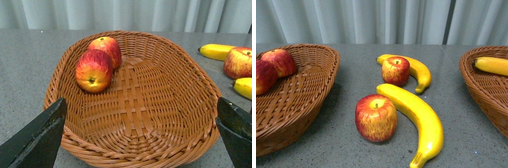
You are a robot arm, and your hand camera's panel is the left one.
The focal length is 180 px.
| jaw tip to the streaked apple at (93, 71) distance (mm) | 199 |
